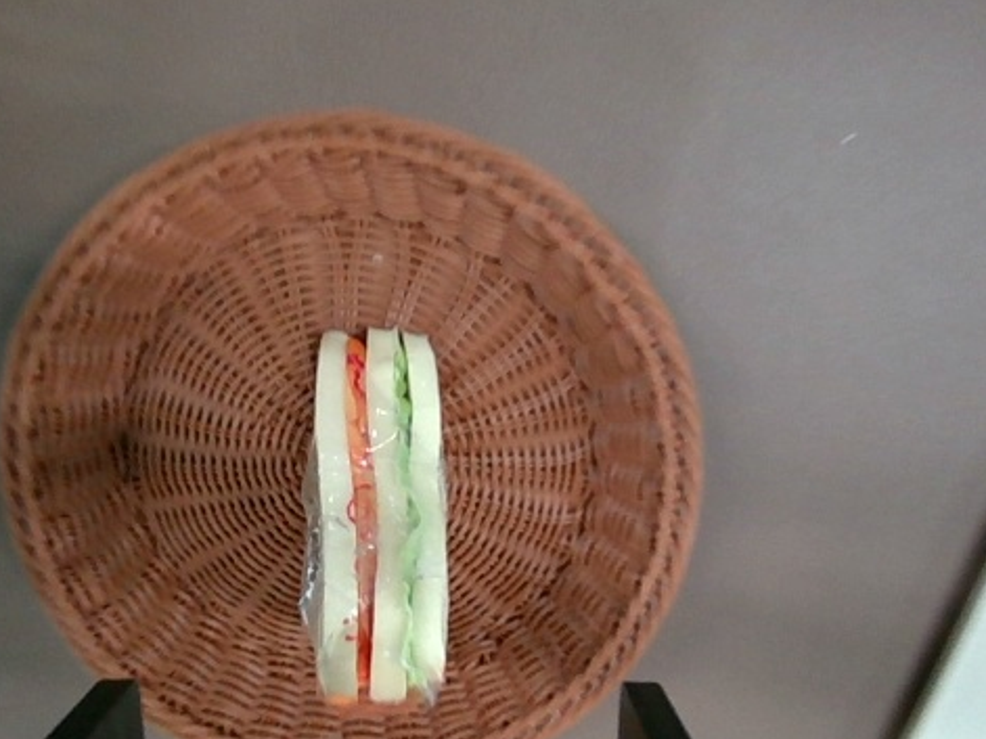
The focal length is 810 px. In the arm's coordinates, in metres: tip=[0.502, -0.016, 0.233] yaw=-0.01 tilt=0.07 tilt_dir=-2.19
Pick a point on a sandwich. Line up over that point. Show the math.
Sandwich: at (377, 518)
Where the gripper would land: (427, 484)
Gap right in the picture ≈ -0.018 m
Gap up in the picture ≈ -0.009 m
Picture right, in the arm's axes = (cos(yaw), sin(yaw)) = (cos(-0.01), sin(-0.01)) = (1.000, -0.010)
Picture up, in the arm's axes = (-sin(yaw), cos(yaw)) = (0.010, 1.000)
Move = gap right × picture right + gap up × picture up = -0.018 × (1.000, -0.010) + (-0.009) × (0.010, 1.000) = (-0.018, -0.009) m
Target = tip + move = (0.502, -0.016) + (-0.018, -0.009) = (0.484, -0.025) m
Length of the move = √((-0.018)² + (-0.009)²) = 0.02012 m
Already lined up (within 0.02 m)? 0.02012 ≥ 0.02, so no
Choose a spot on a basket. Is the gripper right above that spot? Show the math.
Basket: at (151, 423)
Where the gripper would land: (427, 484)
Gap right in the picture ≈ -0.130 m
Gap up in the picture ≈ 0.011 m
Picture right, in the arm's axes = (cos(yaw), sin(yaw)) = (cos(-0.01), sin(-0.01)) = (1.000, -0.010)
Picture up, in the arm's axes = (-sin(yaw), cos(yaw)) = (0.010, 1.000)
Move = gap right × picture right + gap up × picture up = -0.130 × (1.000, -0.010) + 0.011 × (0.010, 1.000) = (-0.130, 0.012) m
Target = tip + move = (0.502, -0.016) + (-0.130, 0.012) = (0.372, -0.004) m
Length of the move = √((-0.130)² + 0.012²) = 0.131 m
Lined up (within 0.02 m)? 0.131 ≥ 0.02, so no
